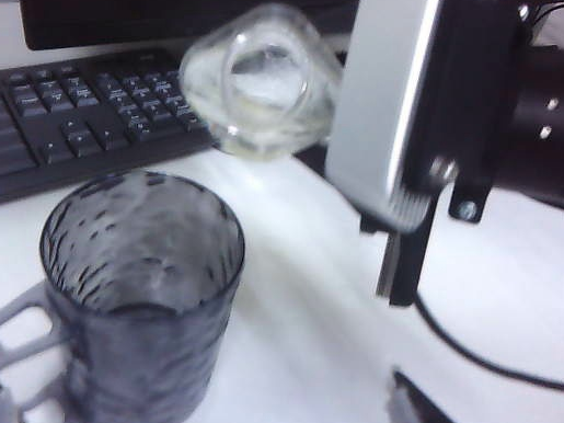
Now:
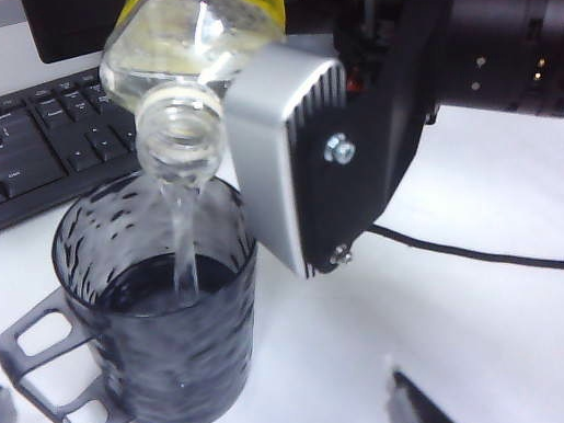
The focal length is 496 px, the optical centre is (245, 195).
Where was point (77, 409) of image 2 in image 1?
[33, 407]
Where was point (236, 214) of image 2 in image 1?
[220, 228]
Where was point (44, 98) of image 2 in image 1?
[18, 83]
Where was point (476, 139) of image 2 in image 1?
hidden
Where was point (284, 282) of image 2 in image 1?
[248, 298]
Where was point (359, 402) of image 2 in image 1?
[313, 422]
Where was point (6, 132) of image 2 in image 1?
out of view
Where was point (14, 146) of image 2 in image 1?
out of view
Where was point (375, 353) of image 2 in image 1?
[330, 375]
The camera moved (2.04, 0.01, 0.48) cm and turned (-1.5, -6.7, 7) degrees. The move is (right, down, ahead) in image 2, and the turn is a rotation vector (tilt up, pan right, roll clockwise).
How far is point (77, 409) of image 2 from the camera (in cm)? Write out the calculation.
In image 1: (33, 407)
Lens distortion: small
Without the rotation = (33, 407) rotated by (1.5, 6.7, -7) degrees = (125, 404)
Shift in x = 125 - 77 = 48 px
Pixels from centre = 125 - 245 = -120 px
Depth = (focal length × move right - pixels from centre × move ahead) / shift = (496 × 2.04 - (-120) × 0.48) / 48 = (1011.84 - (-57.6)) / 48 = 1069.44 / 48 = 22.3 cm
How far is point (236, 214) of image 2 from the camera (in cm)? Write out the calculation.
In image 1: (220, 228)
Lens distortion: small
Without the rotation = (220, 228) rotated by (1.5, 6.7, -7) degrees = (281, 214)
Shift in x = 281 - 236 = 45 px
Pixels from centre = 281 - 245 = 36 px
Depth = (focal length × move right - pixels from centre × move ahead) / shift = (496 × 2.04 - 36 × 0.48) / 45 = (1011.84 - 17.28) / 45 = 994.56 / 45 = 22.1 cm
